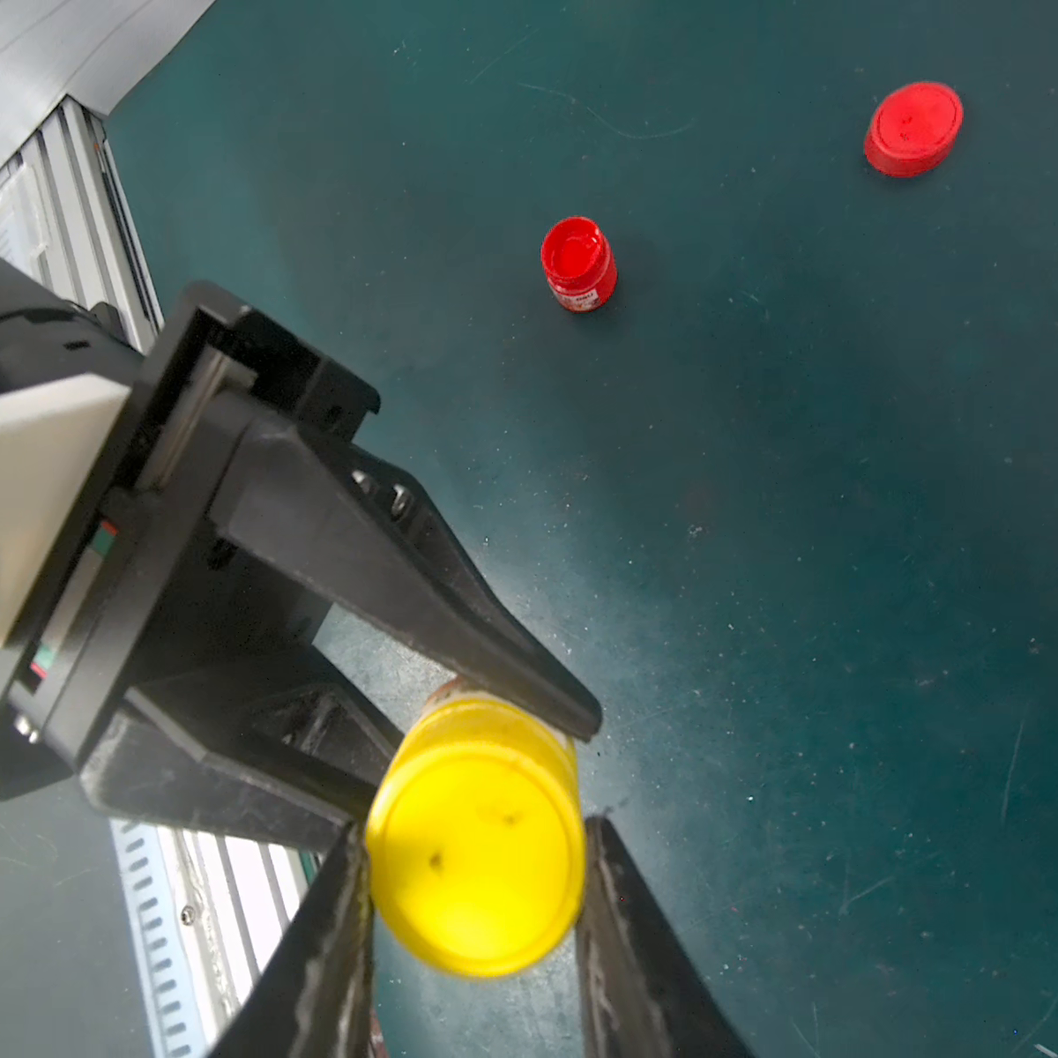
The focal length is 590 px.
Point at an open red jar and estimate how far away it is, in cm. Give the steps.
Pixel: (579, 264)
Edge pixels: (546, 277), (612, 253)
Span in pixels = √((612 − 546)² + (277 − 253)²) = 70 px
Physical span ≈ 3.3 cm
Distance = focal length × physical span / span in pixels = 590 × 3.3 / 70 = 27.8 cm
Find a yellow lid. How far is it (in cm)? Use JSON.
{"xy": [474, 871], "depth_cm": 8.4}
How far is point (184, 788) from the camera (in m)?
0.114
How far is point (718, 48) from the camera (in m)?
0.312
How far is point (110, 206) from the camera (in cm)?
49.2
